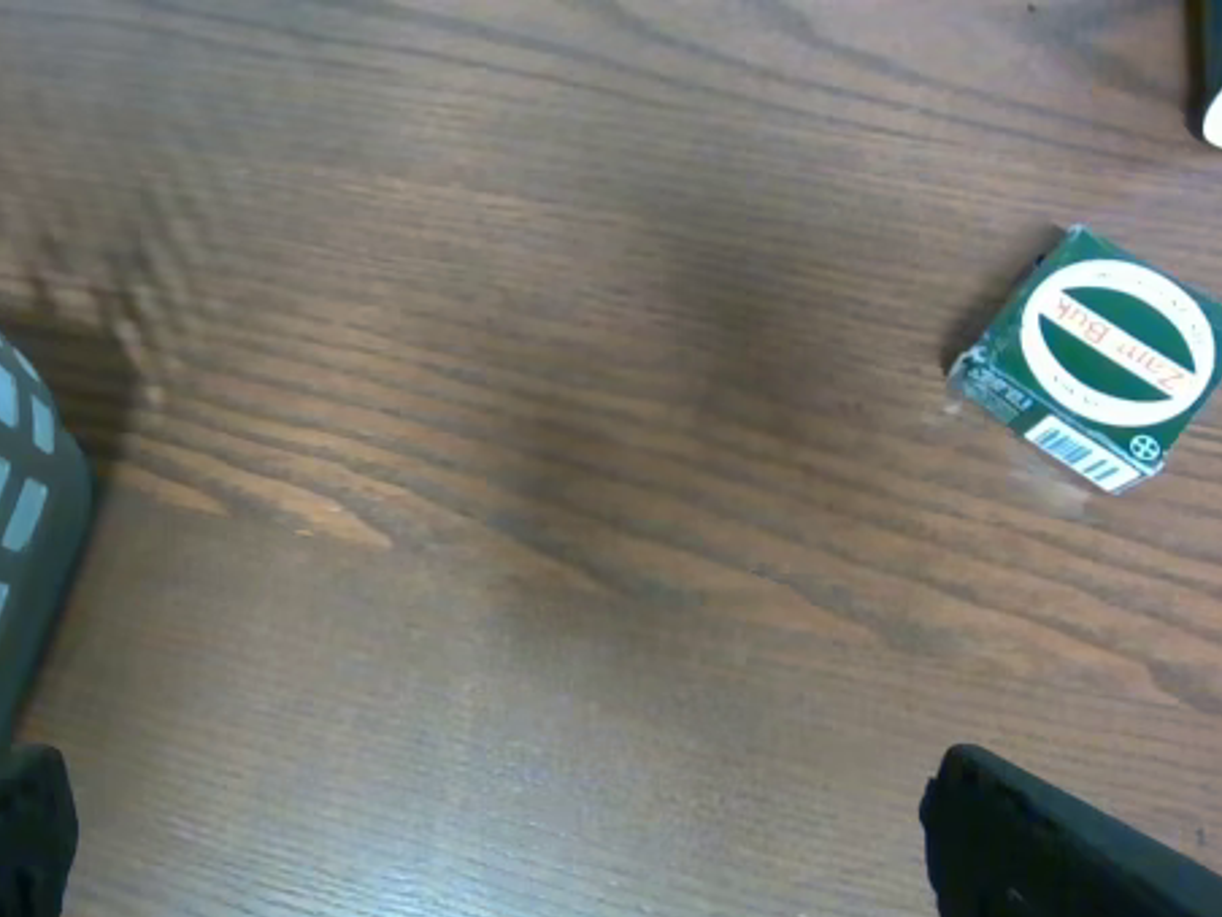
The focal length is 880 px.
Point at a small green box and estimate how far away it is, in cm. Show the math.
Position in the image: (1109, 350)
Opposite edges: (1015, 294), (1191, 419)
Apparent size = sqrt((1191 - 1015)^2 + (419 - 294)^2) = 216 px
True size: about 6.3 cm
Depth = focal length * true size / apparent size = 880 * 6.3 / 216 = 25.7 cm
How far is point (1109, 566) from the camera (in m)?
0.279
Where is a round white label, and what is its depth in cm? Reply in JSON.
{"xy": [1115, 274], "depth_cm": 28.0}
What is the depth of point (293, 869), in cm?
27.4
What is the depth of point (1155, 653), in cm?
27.0
